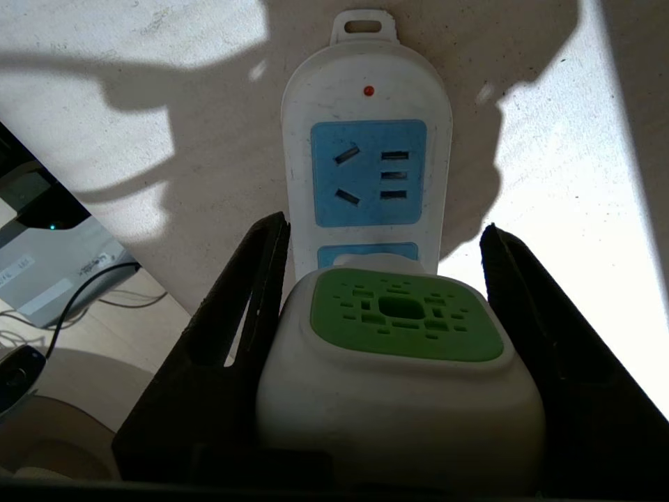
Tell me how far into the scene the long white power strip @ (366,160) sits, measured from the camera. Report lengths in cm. 13.8 cm
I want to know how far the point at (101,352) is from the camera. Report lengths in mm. 1312 mm
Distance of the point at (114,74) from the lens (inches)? 6.4 in
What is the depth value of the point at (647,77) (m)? 0.163 m
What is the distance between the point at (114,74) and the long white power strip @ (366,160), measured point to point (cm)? 9.7 cm
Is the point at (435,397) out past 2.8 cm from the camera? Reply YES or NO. YES
